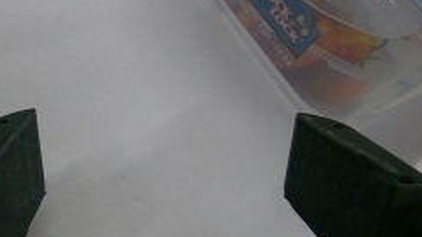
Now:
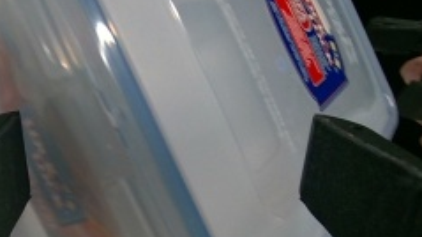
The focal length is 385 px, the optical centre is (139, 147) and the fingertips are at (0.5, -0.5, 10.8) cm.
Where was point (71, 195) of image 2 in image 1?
[305, 22]
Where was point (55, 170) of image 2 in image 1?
[289, 10]
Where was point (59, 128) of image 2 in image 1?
out of view
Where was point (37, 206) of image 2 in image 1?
[274, 54]
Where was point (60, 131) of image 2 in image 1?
out of view
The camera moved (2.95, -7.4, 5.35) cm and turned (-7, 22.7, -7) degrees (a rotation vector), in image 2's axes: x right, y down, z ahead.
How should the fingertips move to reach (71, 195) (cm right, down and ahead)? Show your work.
In image 1: (305, 22)
Lens distortion: small
Corrected for the turn = (305, 22) rotated by (7, -22.7, 7) degrees = (162, -7)
Parallax in y = -7 − 195 = -202 px
Pixels from centre = -7 − 147 = -154 px
Depth = (focal length × move down − pixels from centre × move ahead) / parallax = (385 × (-7.4) − (-154) × 5.35) / (-202) = (-2849 − (-823.9)) / (-202) = -2025.1 / (-202) = 10.0 cm
Right of the camera = (x − centre x) × depth / focal length = (71 − 139) × 10.0 / 385 = -1.8 cm
Down from the camera = (y − centre y) × depth / focal length = (195 − 147) × 10.0 / 385 = 1.2 cm
Offset = (right, down, depth) − fingertips = (-1.8, 1.2, 10.0) − (0.5, -0.5, 10.8) = (-2.3, 1.7, -0.8) cm
Would closing now pinch that exact spot? maybe
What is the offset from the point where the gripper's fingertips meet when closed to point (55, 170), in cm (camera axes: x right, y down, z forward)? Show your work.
In image 1: (289, 10)
Lens distortion: small
Corrected for the turn = (289, 10) rotated by (7, -22.7, 7) degrees = (150, -23)
Parallax in y = -23 − 170 = -193 px
Pixels from centre = -23 − 147 = -170 px
Depth = (focal length × move down − pixels from centre × move ahead) / parallax = (385 × (-7.4) − (-170) × 5.35) / (-193) = (-2849 − (-909.5)) / (-193) = -1939.5 / (-193) = 10.0 cm
Right of the camera = (x − centre x) × depth / focal length = (55 − 139) × 10.0 / 385 = -2.2 cm
Down from the camera = (y − centre y) × depth / focal length = (170 − 147) × 10.0 / 385 = 0.6 cm
Offset = (right, down, depth) − fingertips = (-2.2, 0.6, 10.0) − (0.5, -0.5, 10.8) = (-2.7, 1.1, -0.8) cm
Would closing now pinch that exact spot? maybe
